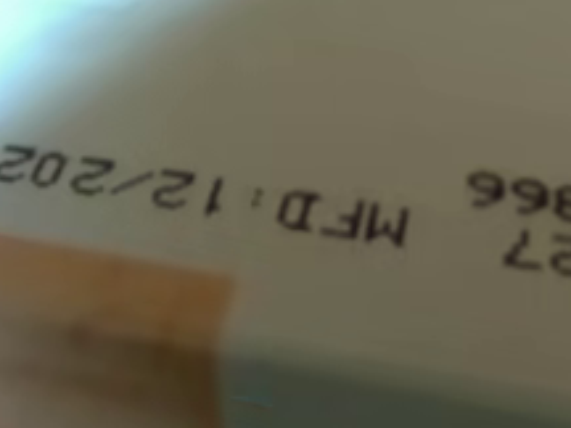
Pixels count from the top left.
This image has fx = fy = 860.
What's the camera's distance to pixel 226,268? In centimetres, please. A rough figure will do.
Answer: 5 cm.
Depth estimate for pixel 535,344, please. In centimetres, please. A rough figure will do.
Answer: That's 5 cm.
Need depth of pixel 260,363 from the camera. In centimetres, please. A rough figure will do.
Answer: Estimated at 5 cm.
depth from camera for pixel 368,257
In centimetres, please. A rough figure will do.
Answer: Somewhere near 5 cm.
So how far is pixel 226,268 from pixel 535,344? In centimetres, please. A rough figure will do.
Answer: Looks like 2 cm.
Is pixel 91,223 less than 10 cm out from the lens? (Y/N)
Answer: Y.
